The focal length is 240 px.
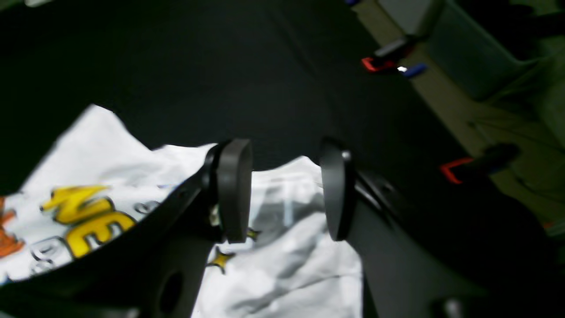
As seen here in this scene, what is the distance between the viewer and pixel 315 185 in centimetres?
30.6

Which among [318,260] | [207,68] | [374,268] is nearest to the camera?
[374,268]

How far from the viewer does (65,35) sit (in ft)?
1.351

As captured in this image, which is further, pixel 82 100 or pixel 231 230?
pixel 82 100

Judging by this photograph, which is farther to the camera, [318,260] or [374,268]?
[318,260]

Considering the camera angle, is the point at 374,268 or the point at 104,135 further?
the point at 104,135

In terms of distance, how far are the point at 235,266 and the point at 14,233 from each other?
0.803 ft

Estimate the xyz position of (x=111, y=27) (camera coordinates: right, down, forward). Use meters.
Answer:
(-0.311, -0.240, 0.434)

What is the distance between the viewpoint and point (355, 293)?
10.48 inches

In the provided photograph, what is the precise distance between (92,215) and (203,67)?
0.893ft

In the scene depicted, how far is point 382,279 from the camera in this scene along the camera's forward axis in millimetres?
71

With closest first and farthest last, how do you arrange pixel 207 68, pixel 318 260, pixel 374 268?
pixel 374 268 → pixel 318 260 → pixel 207 68

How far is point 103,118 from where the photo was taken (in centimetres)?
33.9

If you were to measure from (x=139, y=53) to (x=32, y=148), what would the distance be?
210 mm

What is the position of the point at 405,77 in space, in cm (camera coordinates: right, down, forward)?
(22.1, -14.7, 43.5)

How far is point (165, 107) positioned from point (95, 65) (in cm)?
14.8

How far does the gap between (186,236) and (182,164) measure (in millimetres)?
270

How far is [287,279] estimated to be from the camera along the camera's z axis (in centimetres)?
26.5

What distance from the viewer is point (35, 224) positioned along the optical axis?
26.4cm

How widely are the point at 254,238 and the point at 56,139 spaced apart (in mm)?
300

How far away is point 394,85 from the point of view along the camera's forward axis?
0.423 m

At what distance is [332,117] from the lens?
382 millimetres

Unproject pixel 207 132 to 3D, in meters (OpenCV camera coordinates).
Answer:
(-0.109, -0.039, 0.351)
